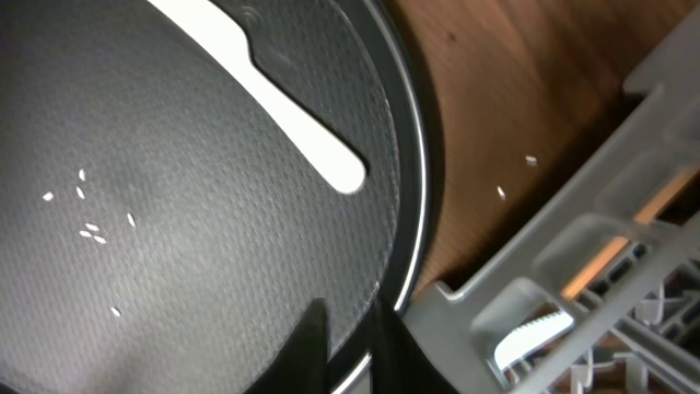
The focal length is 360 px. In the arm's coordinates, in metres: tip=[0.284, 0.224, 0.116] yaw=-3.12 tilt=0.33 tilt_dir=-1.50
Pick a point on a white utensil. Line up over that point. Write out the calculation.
White utensil: at (202, 21)
Going straight down, the gripper lands at: (350, 233)
Offset right in the image ≈ -0.085 m
Offset up in the image ≈ 0.122 m
Image right, in the arm's axes = (cos(yaw), sin(yaw)) = (cos(-3.12), sin(-3.12)) = (-1.000, -0.022)
Image up, in the arm's axes = (-sin(yaw), cos(yaw)) = (0.022, -1.000)
Move = offset right × image right + offset up × image up = -0.085 × (-1.000, -0.022) + 0.122 × (0.022, -1.000) = (0.088, -0.120) m
Goal = tip + move = (0.284, 0.224) + (0.088, -0.120) = (0.372, 0.104) m
Length of the move = √(0.088² + (-0.120)²) = 0.149 m
Already lined up (within 0.02 m)? 0.149 ≥ 0.02, so no
